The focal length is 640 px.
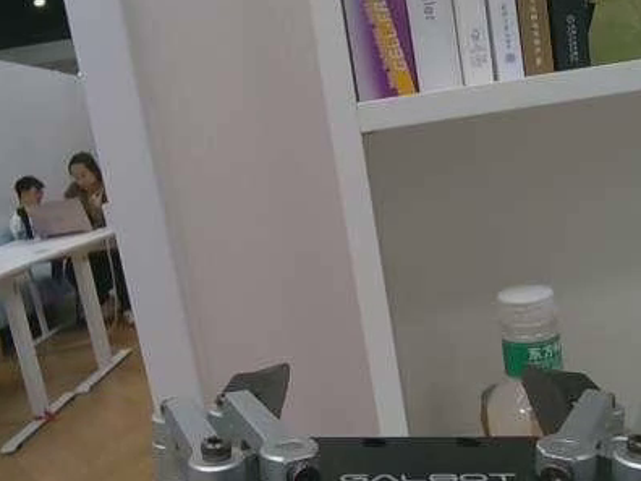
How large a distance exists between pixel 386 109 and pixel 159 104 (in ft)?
1.092

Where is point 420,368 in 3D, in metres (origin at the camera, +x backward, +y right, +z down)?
(-0.658, 0.104, 0.133)

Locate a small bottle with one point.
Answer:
(525,353)

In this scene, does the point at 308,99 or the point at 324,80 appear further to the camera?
the point at 308,99

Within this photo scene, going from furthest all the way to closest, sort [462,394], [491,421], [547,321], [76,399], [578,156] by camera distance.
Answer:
[76,399] → [462,394] → [578,156] → [491,421] → [547,321]

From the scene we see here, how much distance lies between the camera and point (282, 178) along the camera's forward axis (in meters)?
0.643

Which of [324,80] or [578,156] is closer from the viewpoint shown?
[324,80]

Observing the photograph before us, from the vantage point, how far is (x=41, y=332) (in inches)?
177.10

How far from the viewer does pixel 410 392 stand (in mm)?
662

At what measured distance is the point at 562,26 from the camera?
1.351ft

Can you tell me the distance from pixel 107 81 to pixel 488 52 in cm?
38.4

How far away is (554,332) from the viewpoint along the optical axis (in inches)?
16.57

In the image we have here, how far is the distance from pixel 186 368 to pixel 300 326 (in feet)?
0.413

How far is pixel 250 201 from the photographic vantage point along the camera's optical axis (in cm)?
65.1

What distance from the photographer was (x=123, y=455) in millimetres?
2495

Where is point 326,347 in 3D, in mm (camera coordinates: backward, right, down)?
(-672, 7, 112)

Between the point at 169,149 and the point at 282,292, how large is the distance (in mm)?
183

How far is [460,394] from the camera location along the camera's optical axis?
0.660m
